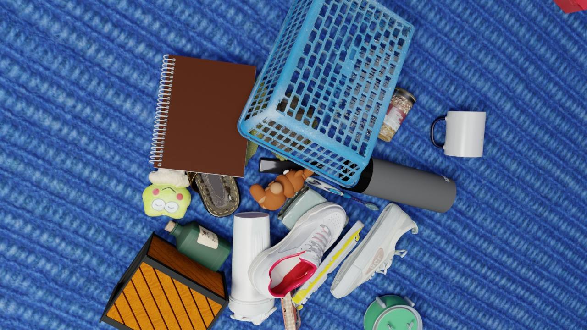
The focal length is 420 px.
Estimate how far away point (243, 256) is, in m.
0.809
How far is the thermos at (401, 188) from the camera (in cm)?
90.8
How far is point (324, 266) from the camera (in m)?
0.850
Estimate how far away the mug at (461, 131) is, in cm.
93.2
